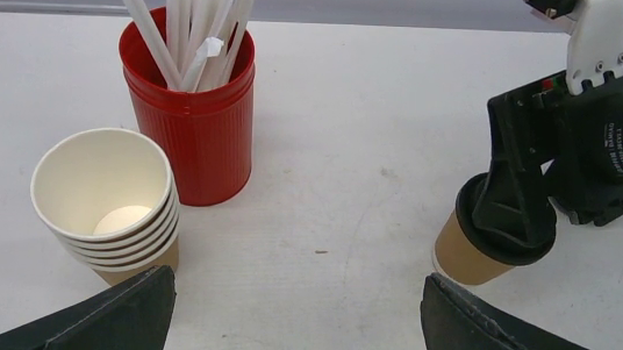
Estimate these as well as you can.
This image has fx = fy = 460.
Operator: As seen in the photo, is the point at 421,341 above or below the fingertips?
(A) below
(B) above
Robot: (A)
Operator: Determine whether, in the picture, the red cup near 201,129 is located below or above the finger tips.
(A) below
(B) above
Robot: (B)
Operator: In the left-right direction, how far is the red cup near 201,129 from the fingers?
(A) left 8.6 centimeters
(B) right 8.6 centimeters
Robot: (A)
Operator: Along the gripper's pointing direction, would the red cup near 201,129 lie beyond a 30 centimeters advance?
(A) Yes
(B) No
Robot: (B)
